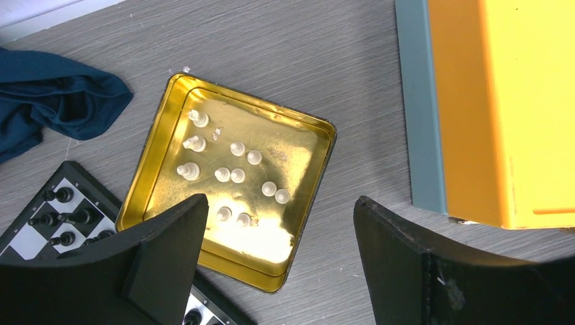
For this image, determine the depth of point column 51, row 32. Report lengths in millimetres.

350

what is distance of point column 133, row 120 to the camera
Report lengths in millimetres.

337

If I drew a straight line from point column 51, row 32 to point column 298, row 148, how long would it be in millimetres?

330

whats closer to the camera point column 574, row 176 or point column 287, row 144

point column 574, row 176

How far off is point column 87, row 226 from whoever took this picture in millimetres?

316

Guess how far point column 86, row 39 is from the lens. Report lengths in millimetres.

346

